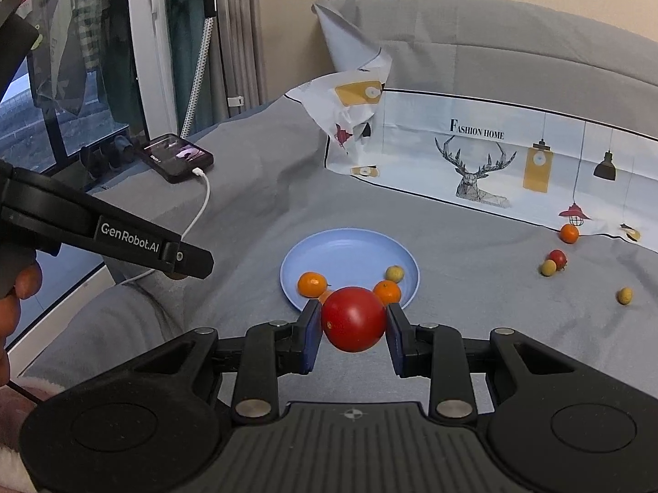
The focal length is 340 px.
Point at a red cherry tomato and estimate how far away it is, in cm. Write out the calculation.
Position in the image: (353, 315)
Edges: (353, 286), (353, 352)
Apparent size = 352 - 286 = 66 px
Actual size ≈ 2.6 cm
Depth = focal length * actual size / apparent size = 340 * 2.6 / 66 = 13.4 cm
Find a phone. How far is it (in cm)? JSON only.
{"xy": [171, 155], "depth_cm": 44.6}
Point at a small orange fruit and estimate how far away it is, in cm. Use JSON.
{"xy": [389, 289], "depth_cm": 43.2}
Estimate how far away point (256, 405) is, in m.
0.06
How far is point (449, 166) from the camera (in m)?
0.75
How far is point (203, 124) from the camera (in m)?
0.93
